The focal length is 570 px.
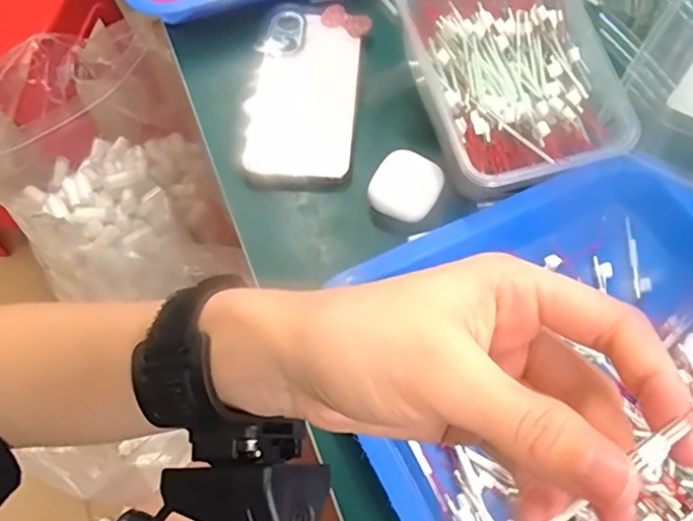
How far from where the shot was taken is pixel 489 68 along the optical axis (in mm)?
373

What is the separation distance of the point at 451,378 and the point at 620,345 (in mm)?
51

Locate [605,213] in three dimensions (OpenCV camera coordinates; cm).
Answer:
(17.5, -3.1, 38.5)

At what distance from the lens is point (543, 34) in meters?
0.384

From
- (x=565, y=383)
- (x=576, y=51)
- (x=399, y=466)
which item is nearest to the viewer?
(x=565, y=383)

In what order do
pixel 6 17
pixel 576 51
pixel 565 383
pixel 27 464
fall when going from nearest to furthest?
1. pixel 565 383
2. pixel 576 51
3. pixel 27 464
4. pixel 6 17

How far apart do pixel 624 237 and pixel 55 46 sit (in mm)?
844

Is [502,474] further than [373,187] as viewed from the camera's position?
No

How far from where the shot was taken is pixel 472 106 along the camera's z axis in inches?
14.10

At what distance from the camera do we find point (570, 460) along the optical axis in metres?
0.141

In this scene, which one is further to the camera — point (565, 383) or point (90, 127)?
point (90, 127)

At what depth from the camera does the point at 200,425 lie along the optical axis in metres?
0.219

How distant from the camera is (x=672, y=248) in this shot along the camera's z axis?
37.0 cm

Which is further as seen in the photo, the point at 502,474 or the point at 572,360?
the point at 502,474

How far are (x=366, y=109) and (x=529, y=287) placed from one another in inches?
11.22

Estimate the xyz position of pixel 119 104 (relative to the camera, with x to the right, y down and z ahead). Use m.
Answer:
(-0.377, -0.259, 0.970)

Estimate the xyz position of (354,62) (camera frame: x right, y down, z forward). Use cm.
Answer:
(0.7, -15.5, 45.6)

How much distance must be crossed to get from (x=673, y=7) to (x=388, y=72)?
0.220 metres

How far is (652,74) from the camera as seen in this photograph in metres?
0.418

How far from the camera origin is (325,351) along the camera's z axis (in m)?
0.170

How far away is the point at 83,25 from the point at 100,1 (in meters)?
0.073

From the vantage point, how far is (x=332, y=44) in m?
0.463

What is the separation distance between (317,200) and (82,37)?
0.727m
